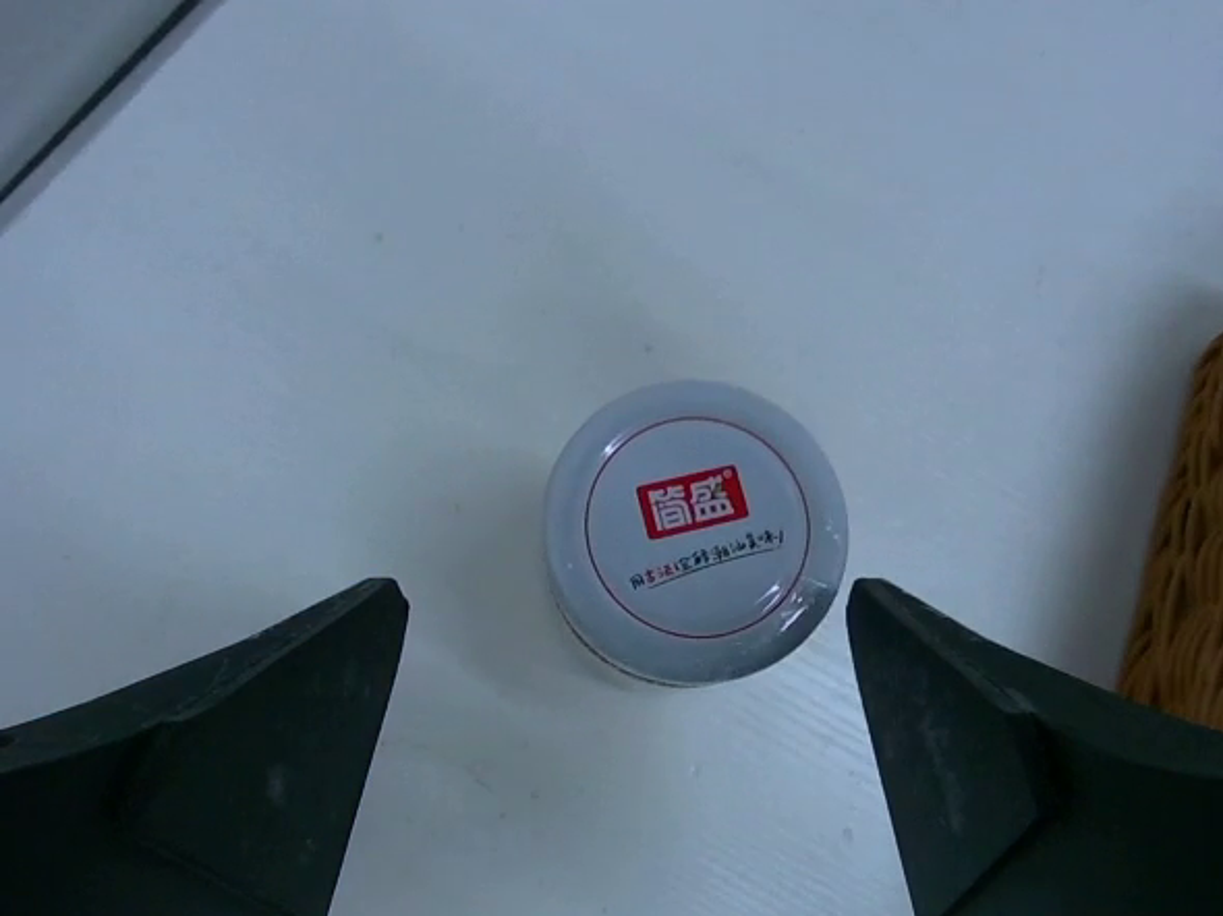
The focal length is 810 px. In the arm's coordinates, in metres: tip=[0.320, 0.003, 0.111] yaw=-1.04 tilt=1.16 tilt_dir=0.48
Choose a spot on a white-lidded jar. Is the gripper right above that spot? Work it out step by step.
White-lidded jar: at (693, 506)
Going straight down, the gripper lands at: (619, 604)
Offset right in the picture ≈ 0.015 m
Offset up in the picture ≈ 0.019 m
Picture right, in the arm's axes = (cos(yaw), sin(yaw)) = (cos(-1.04), sin(-1.04)) = (0.506, -0.862)
Picture up, in the arm's axes = (-sin(yaw), cos(yaw)) = (0.862, 0.506)
Move = offset right × picture right + offset up × picture up = 0.015 × (0.506, -0.862) + 0.019 × (0.862, 0.506) = (0.024, -0.003) m
New position = tip + move = (0.320, 0.003) + (0.024, -0.003) = (0.344, 0.000) m
Distance to move = √(0.024² + (-0.003)²) = 0.024 m
Lined up (within 0.02 m)? 0.024 ≥ 0.02, so no
